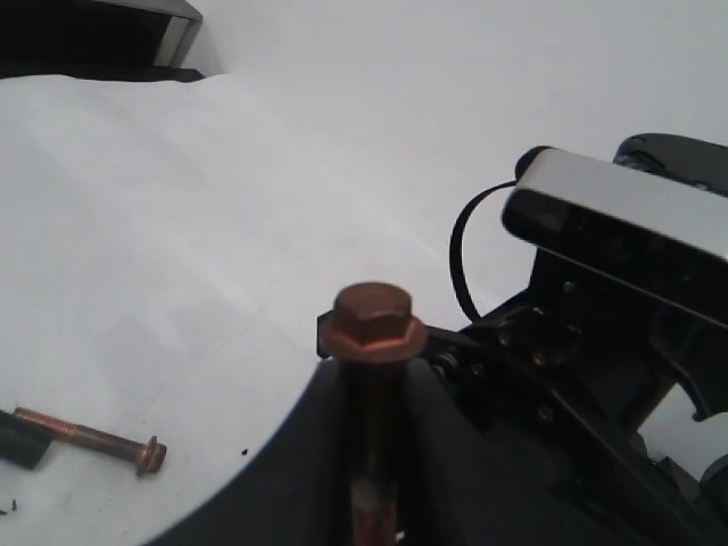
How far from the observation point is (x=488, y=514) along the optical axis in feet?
0.21

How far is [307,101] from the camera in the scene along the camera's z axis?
2.494 feet

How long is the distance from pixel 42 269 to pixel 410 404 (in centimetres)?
33.3

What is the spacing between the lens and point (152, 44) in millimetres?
730

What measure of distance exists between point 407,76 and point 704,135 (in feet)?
1.11

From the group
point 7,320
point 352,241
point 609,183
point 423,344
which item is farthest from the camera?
point 352,241

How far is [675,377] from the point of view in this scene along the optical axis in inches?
7.56

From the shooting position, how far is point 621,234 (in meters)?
0.16

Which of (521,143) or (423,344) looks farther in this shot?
(521,143)

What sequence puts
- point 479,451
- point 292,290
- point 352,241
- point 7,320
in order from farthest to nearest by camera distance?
point 352,241 → point 292,290 → point 7,320 → point 479,451

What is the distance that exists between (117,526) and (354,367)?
0.737ft

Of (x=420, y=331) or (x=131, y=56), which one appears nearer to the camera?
(x=420, y=331)

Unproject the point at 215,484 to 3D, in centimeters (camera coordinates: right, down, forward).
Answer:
(-8.2, 13.0, 31.2)

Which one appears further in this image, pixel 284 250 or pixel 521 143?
pixel 521 143

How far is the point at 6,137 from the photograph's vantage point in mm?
427

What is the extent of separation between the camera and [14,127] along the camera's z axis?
0.44m

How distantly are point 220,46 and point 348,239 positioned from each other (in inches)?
13.88

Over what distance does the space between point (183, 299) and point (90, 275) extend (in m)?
0.06

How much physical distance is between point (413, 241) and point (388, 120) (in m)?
0.16

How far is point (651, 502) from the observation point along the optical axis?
155 mm

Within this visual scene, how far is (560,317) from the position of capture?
0.19m

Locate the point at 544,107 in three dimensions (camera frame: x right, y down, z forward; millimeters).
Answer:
(209, -165, 658)

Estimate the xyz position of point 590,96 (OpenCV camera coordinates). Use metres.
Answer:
(0.255, -0.172, 0.639)
